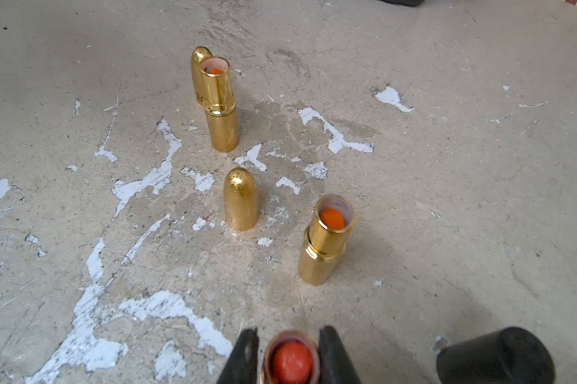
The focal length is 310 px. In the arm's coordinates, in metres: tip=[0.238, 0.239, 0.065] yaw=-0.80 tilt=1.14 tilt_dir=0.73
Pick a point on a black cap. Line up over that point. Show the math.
Black cap: pixel (494, 364)
Going straight down, the gripper lands at: (287, 344)
Gap right in the picture ≈ 0.079 m
Gap up in the picture ≈ -0.001 m
Picture right, in the arm's axes = (cos(yaw), sin(yaw)) = (cos(-0.80), sin(-0.80)) = (0.697, -0.717)
Picture up, in the arm's axes = (-sin(yaw), cos(yaw)) = (0.717, 0.697)
Move = gap right * picture right + gap up * picture up = 0.079 * (0.697, -0.717) + (-0.001) * (0.717, 0.697) = (0.054, -0.057) m
Goal = tip + move = (0.238, 0.239) + (0.054, -0.057) = (0.292, 0.182) m
Length of the move = sqrt(0.054^2 + (-0.057)^2) = 0.079 m
Lined up already (within 0.02 m)? 0.079 >= 0.02, so no
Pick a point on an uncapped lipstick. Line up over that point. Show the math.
Uncapped lipstick: pixel (290, 366)
Going straight down, the gripper lands at: (287, 344)
Gap right in the picture ≈ 0.001 m
Gap up in the picture ≈ -0.006 m
Picture right, in the arm's axes = (cos(yaw), sin(yaw)) = (cos(-0.80), sin(-0.80)) = (0.697, -0.717)
Picture up, in the arm's axes = (-sin(yaw), cos(yaw)) = (0.717, 0.697)
Move = gap right * picture right + gap up * picture up = 0.001 * (0.697, -0.717) + (-0.006) * (0.717, 0.697) = (-0.004, -0.005) m
Goal = tip + move = (0.238, 0.239) + (-0.004, -0.005) = (0.234, 0.234) m
Length of the move = sqrt((-0.004)^2 + (-0.005)^2) = 0.006 m
Lined up already (within 0.02 m)? 0.006 < 0.02, so yes
